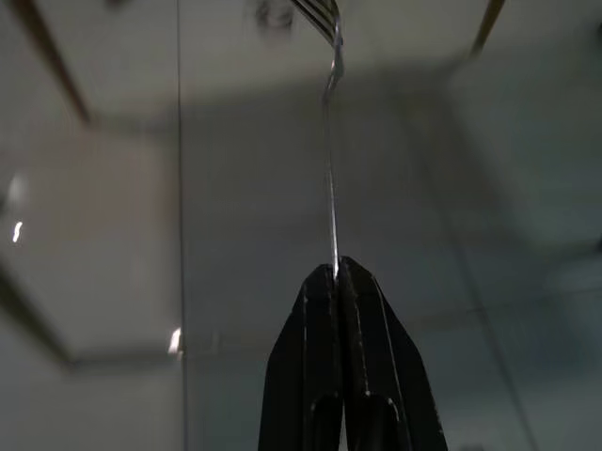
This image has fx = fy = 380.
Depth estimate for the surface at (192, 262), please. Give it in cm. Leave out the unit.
83.7

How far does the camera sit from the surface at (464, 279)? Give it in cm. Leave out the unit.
83.7

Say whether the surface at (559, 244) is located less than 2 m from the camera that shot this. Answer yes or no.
yes

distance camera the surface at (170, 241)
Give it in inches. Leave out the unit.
33.8

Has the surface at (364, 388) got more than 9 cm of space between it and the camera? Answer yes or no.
no

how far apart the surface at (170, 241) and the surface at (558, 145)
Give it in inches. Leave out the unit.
39.1

